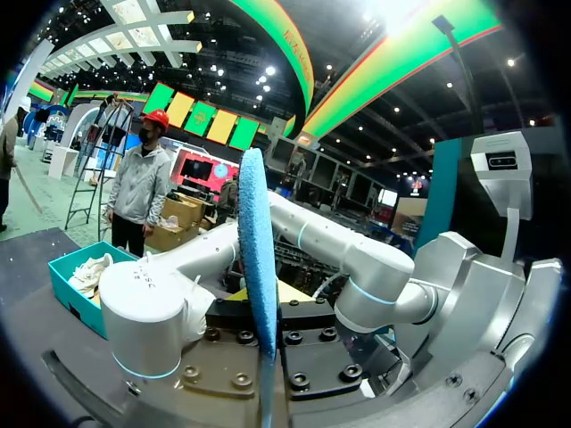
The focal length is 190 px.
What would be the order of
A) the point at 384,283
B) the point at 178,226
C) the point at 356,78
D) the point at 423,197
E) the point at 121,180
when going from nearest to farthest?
1. the point at 384,283
2. the point at 121,180
3. the point at 178,226
4. the point at 356,78
5. the point at 423,197

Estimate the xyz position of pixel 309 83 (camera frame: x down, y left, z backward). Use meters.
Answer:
(-3.414, -0.789, -4.067)

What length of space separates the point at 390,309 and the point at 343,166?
7.731 ft

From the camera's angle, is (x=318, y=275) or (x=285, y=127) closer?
(x=318, y=275)

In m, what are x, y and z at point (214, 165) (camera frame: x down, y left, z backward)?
(-1.700, 2.283, -6.282)

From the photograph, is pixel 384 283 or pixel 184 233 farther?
pixel 184 233

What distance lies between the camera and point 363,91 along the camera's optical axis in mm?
3659

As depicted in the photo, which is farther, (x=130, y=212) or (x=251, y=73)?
(x=251, y=73)

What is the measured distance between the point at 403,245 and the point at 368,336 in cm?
550.5

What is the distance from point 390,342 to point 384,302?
966mm

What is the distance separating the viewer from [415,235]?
5.593 metres

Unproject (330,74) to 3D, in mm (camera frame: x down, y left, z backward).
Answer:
(-3864, -1431, -4068)

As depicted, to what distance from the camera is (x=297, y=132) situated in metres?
6.274

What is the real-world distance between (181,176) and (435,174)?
7.072 m

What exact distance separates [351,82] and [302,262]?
4.278m

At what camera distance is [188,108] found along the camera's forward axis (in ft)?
19.638

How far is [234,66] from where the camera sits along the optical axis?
4.478m

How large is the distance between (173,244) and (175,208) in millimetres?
617

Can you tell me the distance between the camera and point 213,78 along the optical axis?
5276 mm

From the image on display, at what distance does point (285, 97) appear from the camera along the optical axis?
5440 mm

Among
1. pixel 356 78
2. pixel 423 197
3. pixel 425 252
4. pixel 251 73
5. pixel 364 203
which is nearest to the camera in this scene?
pixel 425 252

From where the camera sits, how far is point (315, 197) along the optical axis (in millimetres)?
2557

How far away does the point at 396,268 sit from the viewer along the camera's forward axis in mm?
284
